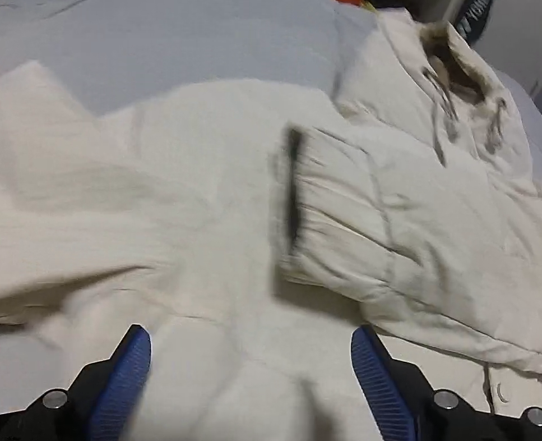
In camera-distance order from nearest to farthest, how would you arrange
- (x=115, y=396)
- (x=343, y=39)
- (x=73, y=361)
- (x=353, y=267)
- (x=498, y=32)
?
(x=115, y=396) < (x=73, y=361) < (x=353, y=267) < (x=343, y=39) < (x=498, y=32)

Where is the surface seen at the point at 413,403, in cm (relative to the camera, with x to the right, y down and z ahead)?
(3.7, 4.5, 7.2)

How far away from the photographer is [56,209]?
0.496ft

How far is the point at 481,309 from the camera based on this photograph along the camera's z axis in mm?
174

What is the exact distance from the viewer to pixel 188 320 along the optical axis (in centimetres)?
14.2

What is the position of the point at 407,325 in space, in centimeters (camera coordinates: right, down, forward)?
(7.9, 5.9, 18.0)

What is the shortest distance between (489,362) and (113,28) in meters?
0.584

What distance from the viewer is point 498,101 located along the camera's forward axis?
1.009 feet

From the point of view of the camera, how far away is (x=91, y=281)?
5.24 inches

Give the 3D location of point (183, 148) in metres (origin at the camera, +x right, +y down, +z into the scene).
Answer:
(-0.056, -0.047, 0.215)

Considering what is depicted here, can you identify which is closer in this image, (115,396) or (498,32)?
(115,396)

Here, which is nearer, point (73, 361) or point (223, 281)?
point (73, 361)

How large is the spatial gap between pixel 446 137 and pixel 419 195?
0.501ft

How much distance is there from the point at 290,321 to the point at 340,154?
98 millimetres

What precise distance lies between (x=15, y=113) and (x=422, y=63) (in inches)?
14.91

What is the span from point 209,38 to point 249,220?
0.352 metres

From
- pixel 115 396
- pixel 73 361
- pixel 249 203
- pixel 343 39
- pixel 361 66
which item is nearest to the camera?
pixel 115 396

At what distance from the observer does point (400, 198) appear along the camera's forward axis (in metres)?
0.187

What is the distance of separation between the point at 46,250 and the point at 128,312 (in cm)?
5.0

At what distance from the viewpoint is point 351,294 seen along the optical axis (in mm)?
161

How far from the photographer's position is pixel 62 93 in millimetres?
188

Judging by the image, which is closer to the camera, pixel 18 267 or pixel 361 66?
pixel 18 267

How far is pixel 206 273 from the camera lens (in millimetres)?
159
